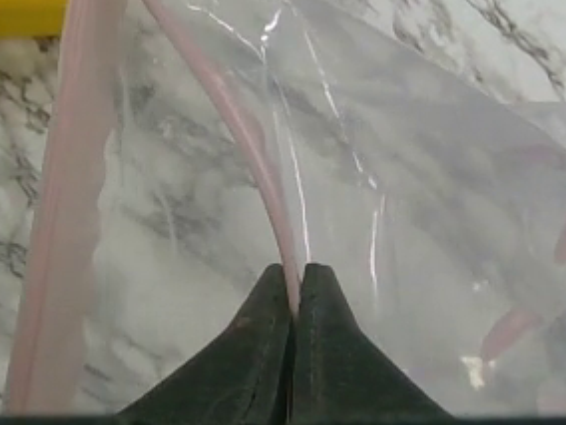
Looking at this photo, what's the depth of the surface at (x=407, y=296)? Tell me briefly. The camera sees the surface at (x=407, y=296) at a depth of 16.4 in.
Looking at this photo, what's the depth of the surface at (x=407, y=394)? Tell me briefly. The camera sees the surface at (x=407, y=394) at a depth of 3.3 in.
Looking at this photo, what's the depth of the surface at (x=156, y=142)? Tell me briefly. The camera sees the surface at (x=156, y=142) at a depth of 14.9 in.
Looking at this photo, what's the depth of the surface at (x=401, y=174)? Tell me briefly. The camera sees the surface at (x=401, y=174) at a depth of 17.0 in.
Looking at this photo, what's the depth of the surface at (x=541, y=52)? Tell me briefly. The camera sees the surface at (x=541, y=52) at a depth of 19.3 in.
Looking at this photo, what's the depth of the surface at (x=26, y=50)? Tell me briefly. The camera sees the surface at (x=26, y=50) at a depth of 14.6 in.
